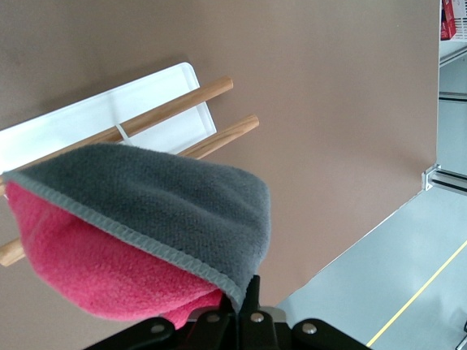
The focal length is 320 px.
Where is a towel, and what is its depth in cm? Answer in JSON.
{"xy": [138, 233], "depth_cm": 13.3}
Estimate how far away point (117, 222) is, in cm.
13.4
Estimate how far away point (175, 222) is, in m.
0.140
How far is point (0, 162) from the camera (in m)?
0.310
